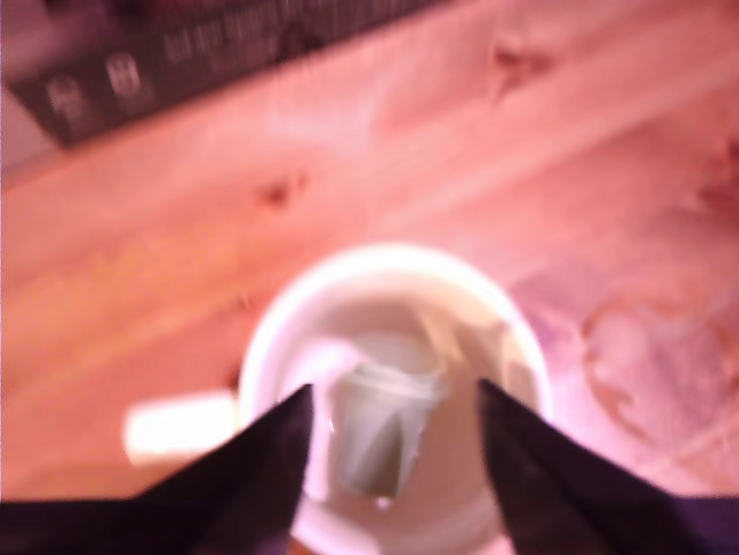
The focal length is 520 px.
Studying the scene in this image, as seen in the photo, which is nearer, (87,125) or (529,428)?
(529,428)

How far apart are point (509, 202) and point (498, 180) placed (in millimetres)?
13

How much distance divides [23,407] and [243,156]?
0.484ft

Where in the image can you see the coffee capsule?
[388, 423]

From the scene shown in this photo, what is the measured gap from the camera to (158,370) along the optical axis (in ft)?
0.75

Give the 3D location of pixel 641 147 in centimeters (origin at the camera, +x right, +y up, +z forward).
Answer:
(13.9, 6.7, 27.0)

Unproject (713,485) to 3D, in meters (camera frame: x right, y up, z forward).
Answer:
(0.142, -0.085, 0.216)

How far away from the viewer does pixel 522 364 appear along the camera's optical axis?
142mm

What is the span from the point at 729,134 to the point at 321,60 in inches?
8.54

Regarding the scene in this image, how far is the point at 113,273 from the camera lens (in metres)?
0.24

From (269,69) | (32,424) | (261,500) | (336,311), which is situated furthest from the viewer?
(269,69)

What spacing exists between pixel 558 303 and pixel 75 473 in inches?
8.58

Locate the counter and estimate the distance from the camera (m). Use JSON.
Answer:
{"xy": [173, 254], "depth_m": 0.245}

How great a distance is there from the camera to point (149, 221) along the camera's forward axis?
9.86 inches

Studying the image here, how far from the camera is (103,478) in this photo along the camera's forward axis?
8.39 inches

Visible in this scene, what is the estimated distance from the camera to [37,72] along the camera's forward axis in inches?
8.73

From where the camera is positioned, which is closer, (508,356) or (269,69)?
(508,356)

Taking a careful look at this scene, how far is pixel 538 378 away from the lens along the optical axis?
0.14 meters

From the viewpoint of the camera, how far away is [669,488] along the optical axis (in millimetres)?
215

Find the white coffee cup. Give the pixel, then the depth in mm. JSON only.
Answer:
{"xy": [260, 346], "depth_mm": 140}
